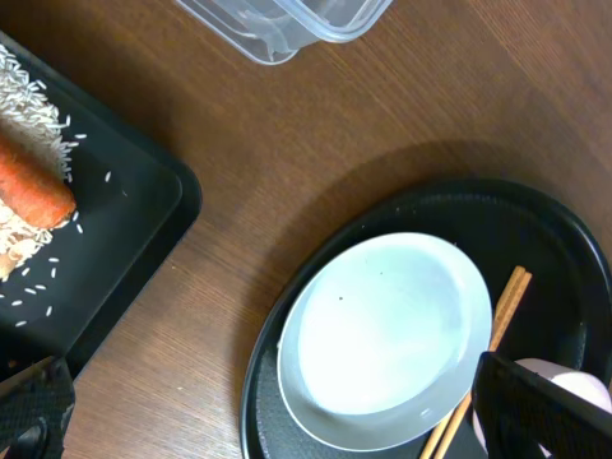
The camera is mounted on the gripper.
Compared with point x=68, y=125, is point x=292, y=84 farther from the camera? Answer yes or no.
Yes.
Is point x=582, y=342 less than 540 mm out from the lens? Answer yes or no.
Yes.
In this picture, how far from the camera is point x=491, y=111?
Close to 343 mm.
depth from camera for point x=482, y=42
That's 327 mm.
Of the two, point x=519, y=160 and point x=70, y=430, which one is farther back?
I think point x=519, y=160.
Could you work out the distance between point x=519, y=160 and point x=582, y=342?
Somewhere around 200 mm.
